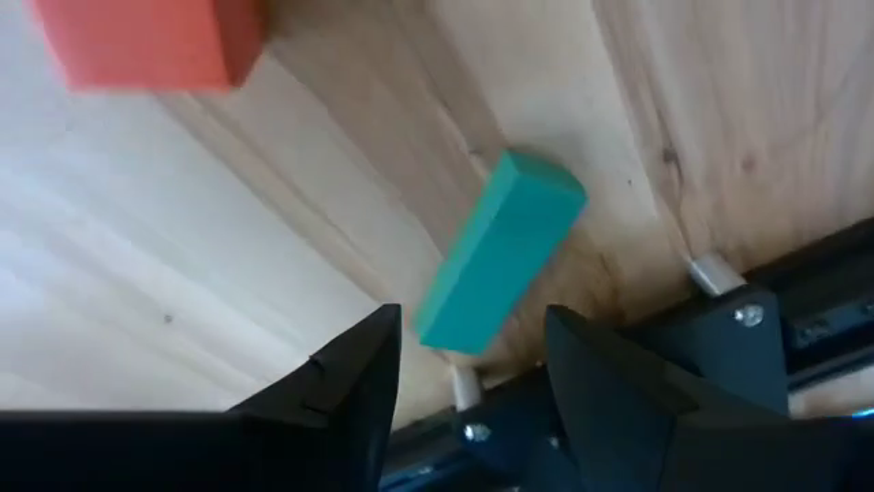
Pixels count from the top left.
1. The green block located at (497, 252): nearer than 0.05 m to the end effector's fingertips? Answer yes or no.
Yes.
2. What is the forward (approach-axis) distance from the jaw tips to the black frame rail in metres? No need to be exact.
That'd be 0.04 m.
3. Looking at the image, is the black frame rail situated on the gripper's left or right?
right
4. The orange block located at (142, 40) closer than 0.2 m to the fingertips? Answer yes or no.
Yes.
